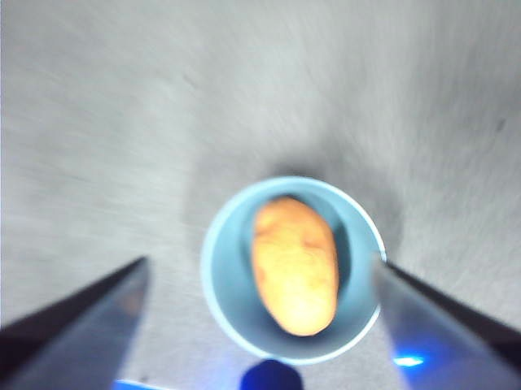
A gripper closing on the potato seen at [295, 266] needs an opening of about 5.9 centimetres.
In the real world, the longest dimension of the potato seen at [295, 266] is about 9.1 centimetres.
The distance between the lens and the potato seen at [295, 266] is 23.5 centimetres.
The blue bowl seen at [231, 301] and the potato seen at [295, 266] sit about 5.8 centimetres from each other.
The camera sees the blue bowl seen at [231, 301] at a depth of 26.0 centimetres.
